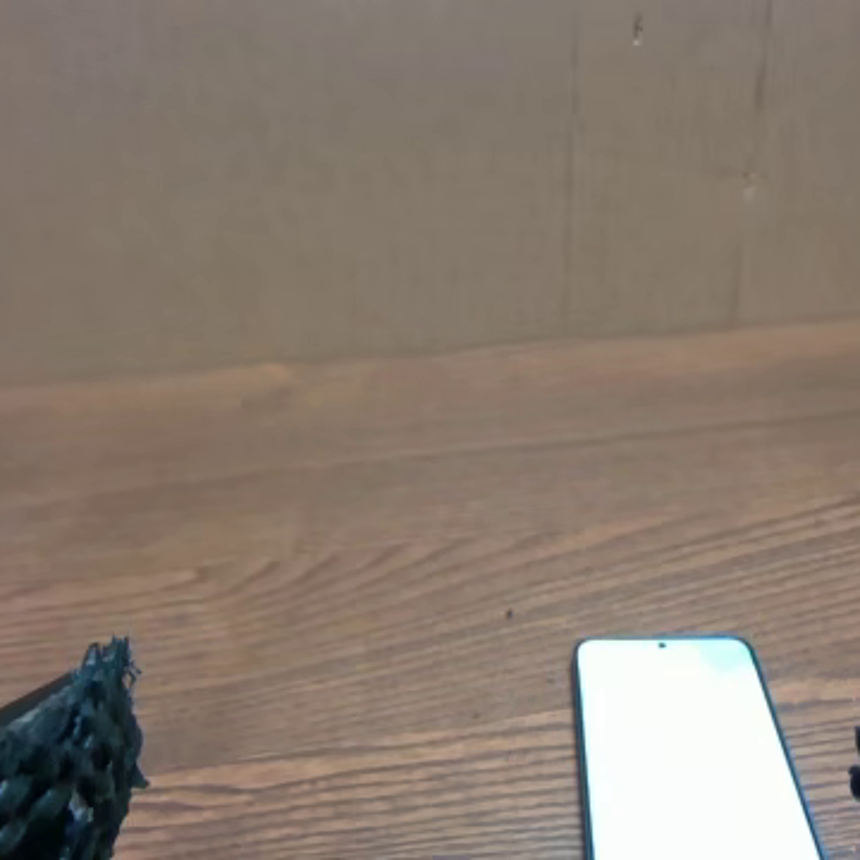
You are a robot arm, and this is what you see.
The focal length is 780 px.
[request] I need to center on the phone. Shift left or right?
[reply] Right.
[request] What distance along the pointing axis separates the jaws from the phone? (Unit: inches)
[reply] About 4.7 inches.
